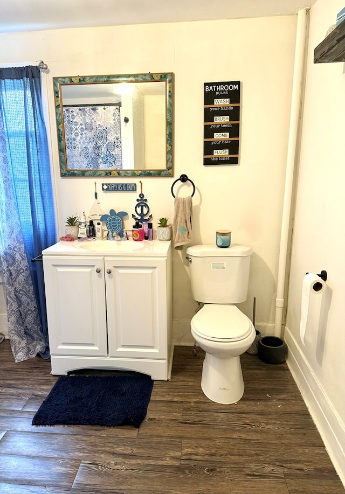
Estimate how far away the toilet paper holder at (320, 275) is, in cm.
173.9
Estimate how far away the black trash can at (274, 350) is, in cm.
235.5
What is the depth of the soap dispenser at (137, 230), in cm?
240.6
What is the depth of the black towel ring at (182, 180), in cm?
237.7
